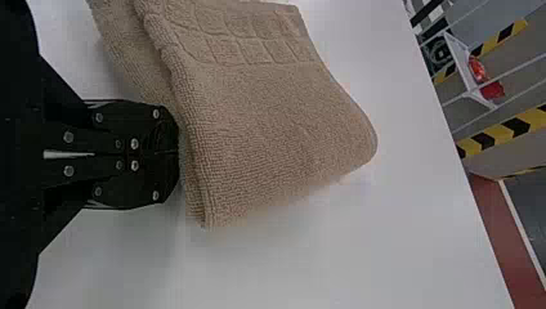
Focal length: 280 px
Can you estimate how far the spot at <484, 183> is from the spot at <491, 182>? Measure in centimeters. 10.4 centimeters
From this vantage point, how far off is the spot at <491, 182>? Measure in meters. 2.351 meters
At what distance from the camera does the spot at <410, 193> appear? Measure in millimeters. 306 millimeters
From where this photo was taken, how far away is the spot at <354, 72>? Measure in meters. 0.354 meters
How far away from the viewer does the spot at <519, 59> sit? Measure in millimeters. 1758 millimeters
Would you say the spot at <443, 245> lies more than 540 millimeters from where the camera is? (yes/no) no
